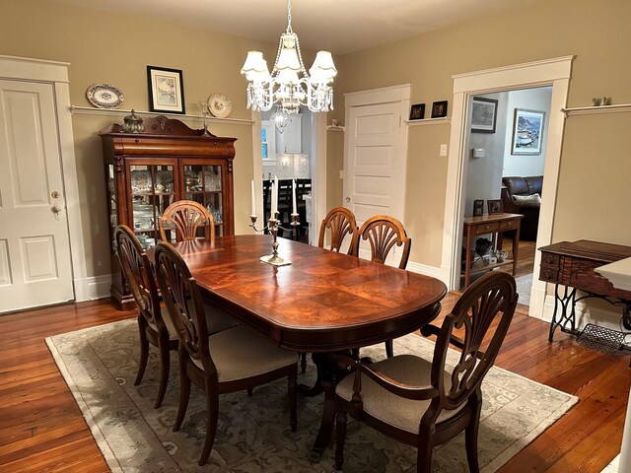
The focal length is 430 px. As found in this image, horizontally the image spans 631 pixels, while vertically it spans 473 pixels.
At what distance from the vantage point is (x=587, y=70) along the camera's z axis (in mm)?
3279

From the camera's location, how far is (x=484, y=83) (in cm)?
393

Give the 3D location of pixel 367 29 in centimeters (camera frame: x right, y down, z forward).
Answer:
(51, -206, 428)

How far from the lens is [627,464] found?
1249mm

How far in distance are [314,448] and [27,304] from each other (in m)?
3.15

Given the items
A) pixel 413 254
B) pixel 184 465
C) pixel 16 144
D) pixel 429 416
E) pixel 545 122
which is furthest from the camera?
pixel 545 122

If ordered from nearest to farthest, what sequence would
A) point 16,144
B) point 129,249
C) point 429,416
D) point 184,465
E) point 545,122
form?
point 429,416
point 184,465
point 129,249
point 16,144
point 545,122

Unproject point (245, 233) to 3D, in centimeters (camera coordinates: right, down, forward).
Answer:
(-80, -4, 489)

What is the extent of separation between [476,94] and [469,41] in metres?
0.49

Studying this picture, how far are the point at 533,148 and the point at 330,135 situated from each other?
15.8ft

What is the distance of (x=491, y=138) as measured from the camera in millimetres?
5176

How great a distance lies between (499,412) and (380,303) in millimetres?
1094

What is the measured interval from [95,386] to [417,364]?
1.88m

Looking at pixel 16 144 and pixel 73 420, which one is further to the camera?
pixel 16 144

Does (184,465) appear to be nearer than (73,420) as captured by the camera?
Yes

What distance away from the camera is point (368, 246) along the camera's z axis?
5.48 m

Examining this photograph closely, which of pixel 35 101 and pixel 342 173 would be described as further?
pixel 342 173

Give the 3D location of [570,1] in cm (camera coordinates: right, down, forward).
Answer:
(196, -181, 332)

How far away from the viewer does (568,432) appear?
219 cm

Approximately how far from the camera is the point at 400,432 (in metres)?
1.58

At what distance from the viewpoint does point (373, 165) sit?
509 centimetres

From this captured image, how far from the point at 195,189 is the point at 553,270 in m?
3.13

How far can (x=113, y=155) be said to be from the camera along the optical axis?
3590mm
